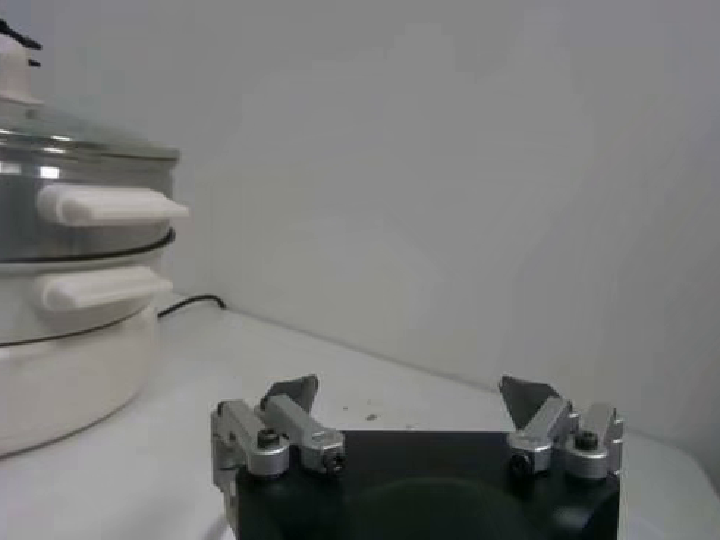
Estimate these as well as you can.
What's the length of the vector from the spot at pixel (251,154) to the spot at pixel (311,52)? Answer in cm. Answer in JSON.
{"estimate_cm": 16.0}
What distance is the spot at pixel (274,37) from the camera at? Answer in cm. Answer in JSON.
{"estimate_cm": 64.2}
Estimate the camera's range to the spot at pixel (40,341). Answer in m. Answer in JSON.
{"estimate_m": 0.339}
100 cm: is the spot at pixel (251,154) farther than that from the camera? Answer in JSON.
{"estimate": false}
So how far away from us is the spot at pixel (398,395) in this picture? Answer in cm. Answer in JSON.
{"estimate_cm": 54.4}
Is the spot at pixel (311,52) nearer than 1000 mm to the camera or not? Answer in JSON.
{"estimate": true}
